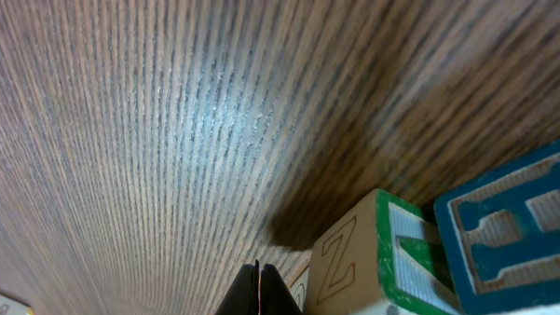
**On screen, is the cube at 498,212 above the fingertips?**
yes

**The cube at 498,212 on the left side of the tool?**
no

